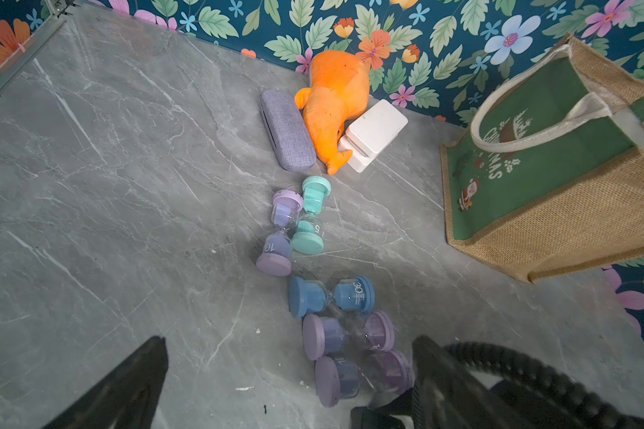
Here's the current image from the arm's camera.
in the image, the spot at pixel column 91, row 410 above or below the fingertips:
below
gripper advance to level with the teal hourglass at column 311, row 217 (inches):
11
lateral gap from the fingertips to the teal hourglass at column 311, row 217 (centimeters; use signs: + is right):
3
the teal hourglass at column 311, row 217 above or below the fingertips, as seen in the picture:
above
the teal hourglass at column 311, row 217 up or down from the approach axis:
down
